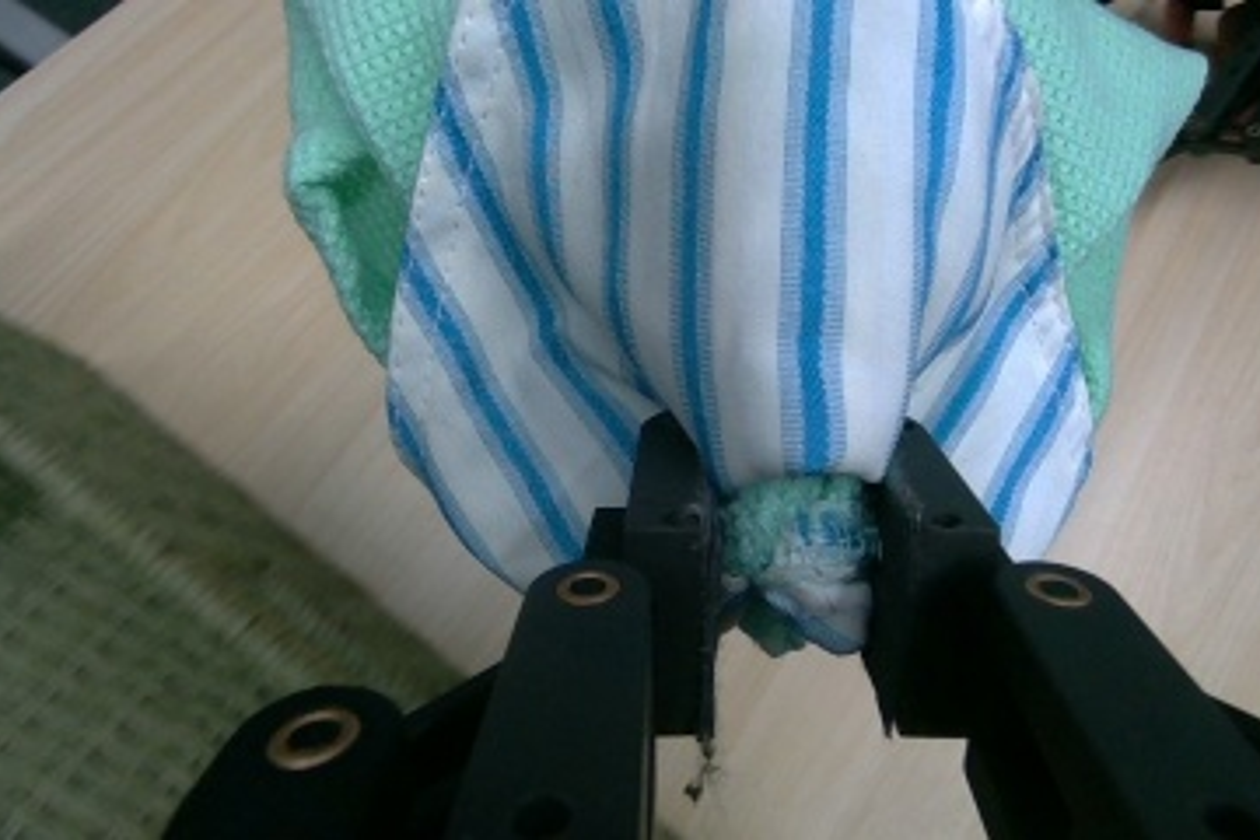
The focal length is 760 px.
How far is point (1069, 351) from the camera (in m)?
0.10
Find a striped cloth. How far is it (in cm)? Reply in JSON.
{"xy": [733, 232], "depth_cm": 7.9}
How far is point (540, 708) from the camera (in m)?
0.06
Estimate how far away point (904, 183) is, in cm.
7.9
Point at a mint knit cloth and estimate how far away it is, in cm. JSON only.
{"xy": [1121, 82], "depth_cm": 11.1}
